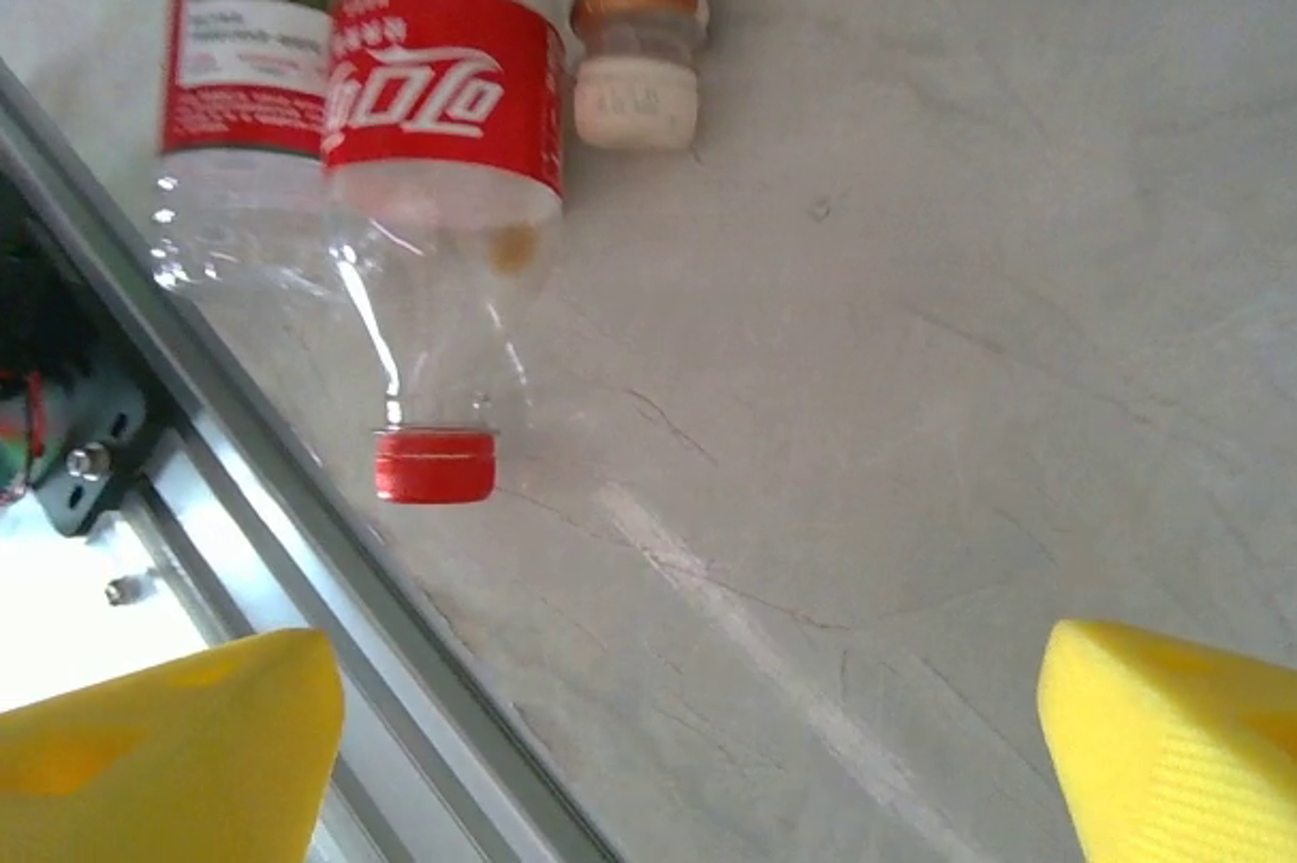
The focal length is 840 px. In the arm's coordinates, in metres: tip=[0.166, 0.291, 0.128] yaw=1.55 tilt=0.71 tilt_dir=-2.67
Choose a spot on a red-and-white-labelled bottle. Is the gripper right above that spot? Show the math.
Red-and-white-labelled bottle: pixel (449, 52)
Spot straight below the gripper: (874, 567)
Offset right in the picture ~ -0.084 m
Offset up in the picture ~ 0.121 m
Picture right, in the arm's axes = (cos(yaw), sin(yaw)) = (cos(1.55), sin(1.55)) = (0.021, 1.000)
Picture up, in the arm's axes = (-sin(yaw), cos(yaw)) = (-1.000, 0.021)
Move = offset right * picture right + offset up * picture up = -0.084 * (0.021, 1.000) + 0.121 * (-1.000, 0.021) = (-0.123, -0.081) m
New position = tip + move = (0.166, 0.291) + (-0.123, -0.081) = (0.043, 0.210) m
Distance to move = sqrt((-0.123)**2 + (-0.081)**2) = 0.147 m
Lined up (within 0.02 m)? 0.147 >= 0.02, so no
